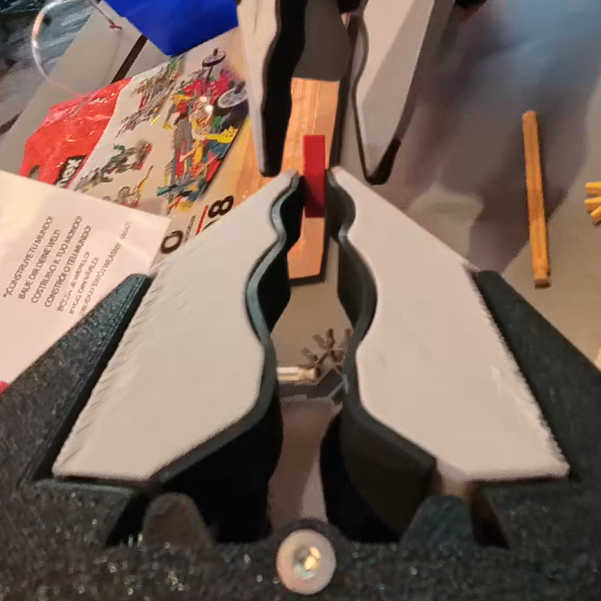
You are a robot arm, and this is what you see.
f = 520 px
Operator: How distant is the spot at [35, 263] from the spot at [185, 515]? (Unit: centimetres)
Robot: 11.5 centimetres
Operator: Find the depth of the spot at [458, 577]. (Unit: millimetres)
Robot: 54 millimetres
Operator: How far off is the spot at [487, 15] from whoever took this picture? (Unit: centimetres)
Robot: 27.4 centimetres
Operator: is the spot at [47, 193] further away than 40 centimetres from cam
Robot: No
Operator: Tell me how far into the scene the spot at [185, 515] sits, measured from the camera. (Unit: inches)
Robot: 2.5 inches
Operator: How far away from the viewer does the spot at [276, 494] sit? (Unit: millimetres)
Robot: 221 millimetres
